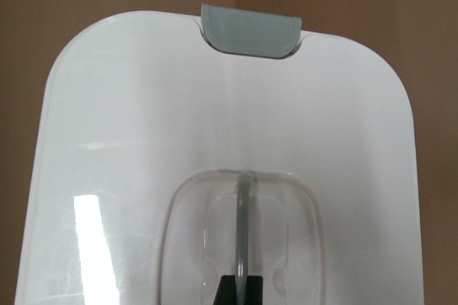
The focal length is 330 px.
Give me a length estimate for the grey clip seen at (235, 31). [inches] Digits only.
2.4
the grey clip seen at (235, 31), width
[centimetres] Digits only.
2.7
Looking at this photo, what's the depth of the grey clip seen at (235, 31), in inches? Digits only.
8.0
